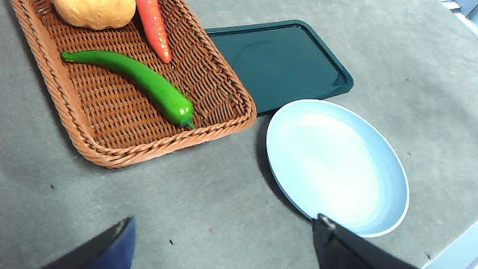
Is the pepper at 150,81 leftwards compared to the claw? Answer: Yes
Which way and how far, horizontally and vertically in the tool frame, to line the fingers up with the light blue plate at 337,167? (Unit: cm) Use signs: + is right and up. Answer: (14.6, -11.5)
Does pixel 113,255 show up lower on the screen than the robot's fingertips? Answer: Yes
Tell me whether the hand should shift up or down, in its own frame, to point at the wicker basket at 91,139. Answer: down
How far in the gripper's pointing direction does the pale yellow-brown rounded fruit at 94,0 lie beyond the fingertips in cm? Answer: 33.8
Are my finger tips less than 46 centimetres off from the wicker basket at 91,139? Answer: Yes
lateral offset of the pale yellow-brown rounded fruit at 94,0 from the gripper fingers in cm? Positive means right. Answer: -14.8
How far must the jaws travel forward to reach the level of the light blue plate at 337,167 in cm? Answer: 33.0
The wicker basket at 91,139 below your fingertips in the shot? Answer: No
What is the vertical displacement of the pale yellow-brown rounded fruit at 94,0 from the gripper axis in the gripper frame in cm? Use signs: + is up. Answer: 8.8
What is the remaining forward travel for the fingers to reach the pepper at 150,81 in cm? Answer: 29.7
